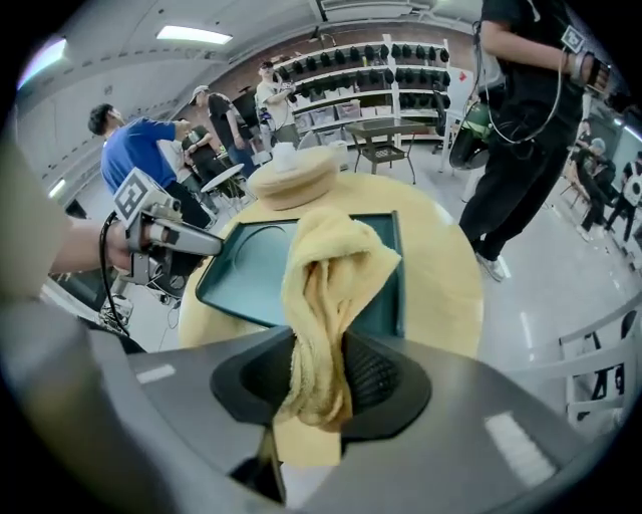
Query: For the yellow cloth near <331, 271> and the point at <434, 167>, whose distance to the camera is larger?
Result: The point at <434, 167>
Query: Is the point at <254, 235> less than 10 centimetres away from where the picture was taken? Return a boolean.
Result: False
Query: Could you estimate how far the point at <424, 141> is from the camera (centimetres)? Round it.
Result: 237 centimetres
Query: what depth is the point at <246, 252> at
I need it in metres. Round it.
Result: 0.20 metres
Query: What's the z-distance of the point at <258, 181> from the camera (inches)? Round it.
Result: 12 inches
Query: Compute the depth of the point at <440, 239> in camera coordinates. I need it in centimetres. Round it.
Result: 21 centimetres
